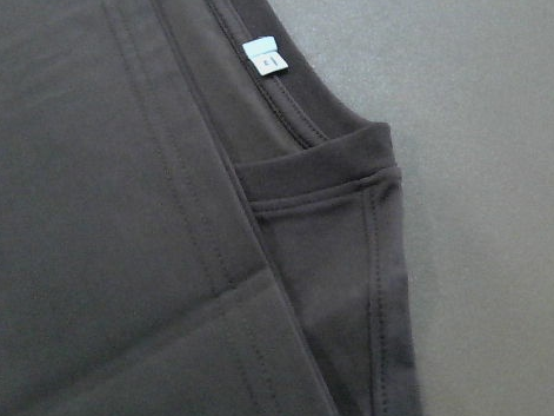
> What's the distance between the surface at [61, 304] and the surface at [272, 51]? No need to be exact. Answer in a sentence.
That's roughly 5 in.
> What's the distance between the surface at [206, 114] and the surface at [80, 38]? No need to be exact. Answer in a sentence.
That's roughly 3 in.
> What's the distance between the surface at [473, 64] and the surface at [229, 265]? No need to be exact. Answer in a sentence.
That's roughly 5 in.
